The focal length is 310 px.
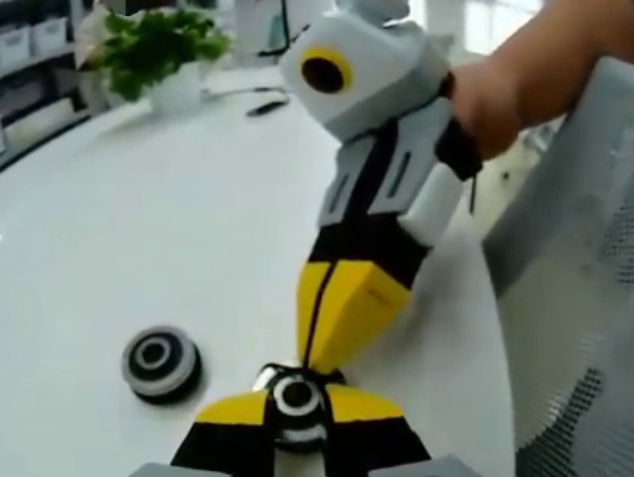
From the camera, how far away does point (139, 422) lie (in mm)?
119

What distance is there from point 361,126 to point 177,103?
2.254 feet

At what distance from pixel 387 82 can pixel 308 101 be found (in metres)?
0.047

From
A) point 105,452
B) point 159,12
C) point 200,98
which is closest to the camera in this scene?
point 105,452

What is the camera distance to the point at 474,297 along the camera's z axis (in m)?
0.188

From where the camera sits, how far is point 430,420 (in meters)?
0.125

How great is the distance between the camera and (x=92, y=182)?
1.241ft

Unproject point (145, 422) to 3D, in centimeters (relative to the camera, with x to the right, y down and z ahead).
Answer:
(-8.6, 9.3, 12.0)

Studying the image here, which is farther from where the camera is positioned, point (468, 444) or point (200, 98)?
point (200, 98)

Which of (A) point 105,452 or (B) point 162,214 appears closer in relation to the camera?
(A) point 105,452

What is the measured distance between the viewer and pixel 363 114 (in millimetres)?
157

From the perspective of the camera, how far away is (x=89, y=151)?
53.6 centimetres

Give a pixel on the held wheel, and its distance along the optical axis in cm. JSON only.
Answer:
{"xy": [294, 391], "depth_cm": 12.5}

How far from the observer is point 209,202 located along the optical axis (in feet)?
0.974

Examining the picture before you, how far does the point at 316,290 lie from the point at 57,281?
23.7cm

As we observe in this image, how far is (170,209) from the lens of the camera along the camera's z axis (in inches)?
11.39

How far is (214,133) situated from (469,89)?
45.0 cm

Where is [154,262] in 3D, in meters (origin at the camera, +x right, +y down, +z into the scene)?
(-0.130, 0.019, 0.223)
